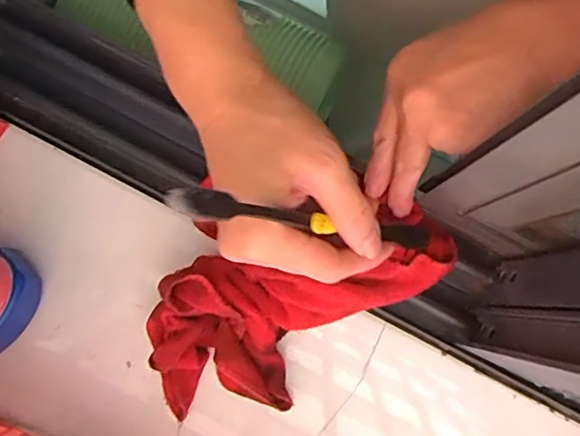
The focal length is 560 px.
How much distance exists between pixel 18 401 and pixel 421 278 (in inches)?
11.62

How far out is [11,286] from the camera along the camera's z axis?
358mm

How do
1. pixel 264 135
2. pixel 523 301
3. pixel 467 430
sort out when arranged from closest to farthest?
1. pixel 264 135
2. pixel 523 301
3. pixel 467 430

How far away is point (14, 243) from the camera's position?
1.323 feet

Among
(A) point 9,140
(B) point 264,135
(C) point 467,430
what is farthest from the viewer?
(C) point 467,430

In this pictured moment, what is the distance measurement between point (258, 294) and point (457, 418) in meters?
0.900

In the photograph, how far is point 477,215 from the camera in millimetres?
320

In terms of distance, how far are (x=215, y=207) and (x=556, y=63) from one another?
0.181 meters

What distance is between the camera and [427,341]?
0.402 meters

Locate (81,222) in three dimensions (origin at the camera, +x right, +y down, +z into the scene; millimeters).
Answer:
(-156, 4, 418)

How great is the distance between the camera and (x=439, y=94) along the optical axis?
0.285 m

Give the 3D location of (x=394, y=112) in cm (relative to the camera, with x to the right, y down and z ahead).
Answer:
(5.9, -6.0, 31.7)

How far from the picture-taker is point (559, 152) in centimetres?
20.7

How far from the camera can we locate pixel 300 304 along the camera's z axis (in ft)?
1.142

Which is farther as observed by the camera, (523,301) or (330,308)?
(330,308)

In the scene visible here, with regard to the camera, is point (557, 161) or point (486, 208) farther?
point (486, 208)

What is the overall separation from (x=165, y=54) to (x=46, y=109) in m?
0.205

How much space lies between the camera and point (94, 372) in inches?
15.71

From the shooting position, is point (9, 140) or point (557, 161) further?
point (9, 140)

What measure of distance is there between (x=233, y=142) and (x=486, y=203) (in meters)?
0.136

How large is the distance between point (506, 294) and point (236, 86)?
0.680 ft

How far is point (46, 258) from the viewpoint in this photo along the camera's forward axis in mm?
406

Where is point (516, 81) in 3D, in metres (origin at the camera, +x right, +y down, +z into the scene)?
(0.113, -0.068, 0.278)
